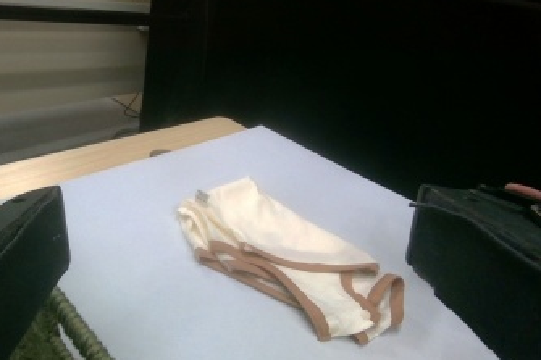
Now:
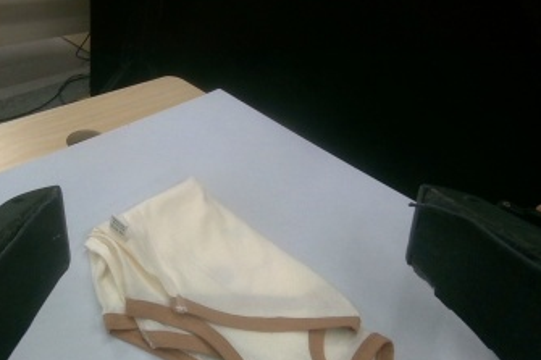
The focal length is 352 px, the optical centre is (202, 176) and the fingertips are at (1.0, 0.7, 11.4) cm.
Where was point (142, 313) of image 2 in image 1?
[221, 249]
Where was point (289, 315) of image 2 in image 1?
[325, 263]
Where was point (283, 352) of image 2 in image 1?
[322, 282]
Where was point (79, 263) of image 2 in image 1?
[172, 223]
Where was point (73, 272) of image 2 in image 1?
[170, 226]
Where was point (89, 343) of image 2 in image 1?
[185, 267]
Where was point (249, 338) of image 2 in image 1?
[297, 272]
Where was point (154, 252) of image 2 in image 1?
[224, 218]
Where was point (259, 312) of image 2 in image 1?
[303, 259]
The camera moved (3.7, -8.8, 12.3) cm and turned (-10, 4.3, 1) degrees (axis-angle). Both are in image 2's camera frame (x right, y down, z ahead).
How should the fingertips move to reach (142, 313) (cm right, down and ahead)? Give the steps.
Match in image 1: (221, 249)
Lens distortion: small
Corrected for the turn = (221, 249) rotated by (10, -4.3, -1) degrees = (195, 186)
Disparity in y = 186 − 313 = -127 px
Pixels from centre = 186 − 176 = 10 px
Depth = (focal length × move down − pixels from centre × move ahead) / disparity = (352 × (-8.8) − 10 × 12.3) / (-127) = (-3097.6 − 123) / (-127) = -3220.6 / (-127) = 25.4 cm
Right of the camera = (x − centre x) × depth / focal length = (142 − 202) × 25.4 / 352 = -4.3 cm
Down from the camera = (y − centre y) × depth / focal length = (313 − 176) × 25.4 / 352 = 9.9 cm
From the fingertips = (right, down, depth) − fingertips = (-4.3, 9.9, 25.4) − (1.0, 0.7, 11.4) = (-5.3, 9.2, 14.0) cm
Between the fingers? no
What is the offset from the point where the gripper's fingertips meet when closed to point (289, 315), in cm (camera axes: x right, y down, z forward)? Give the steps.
Match in image 1: (325, 263)
Lens distortion: small
Corrected for the turn = (325, 263) rotated by (10, -4.3, -1) degrees = (294, 197)
Disparity in y = 197 − 315 = -118 px
Pixels from centre = 197 − 176 = 21 px
Depth = (focal length × move down − pixels from centre × move ahead) / disparity = (352 × (-8.8) − 21 × 12.3) / (-118) = (-3097.6 − 258.3) / (-118) = -3355.9 / (-118) = 28.4 cm
Right of the camera ≈ 7.1 cm
Down from the camera ≈ 11.4 cm
From the fingertips = (right, down, depth) − fingertips = (7.1, 11.4, 28.4) − (1.0, 0.7, 11.4) = (6.1, 10.7, 17.0) cm
Between the fingers? no
